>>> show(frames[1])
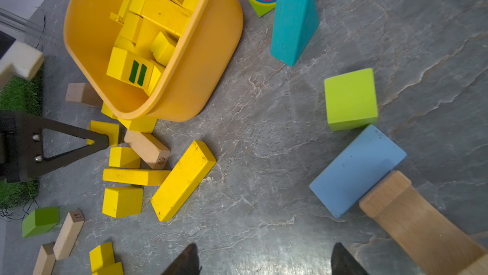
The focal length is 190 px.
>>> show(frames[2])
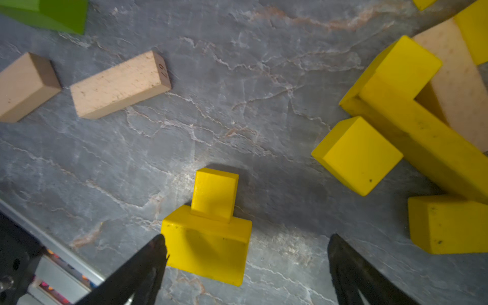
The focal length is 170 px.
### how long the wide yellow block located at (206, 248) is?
approximately 6 cm

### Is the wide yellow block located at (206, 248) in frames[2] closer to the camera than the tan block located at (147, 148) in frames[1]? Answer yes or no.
yes

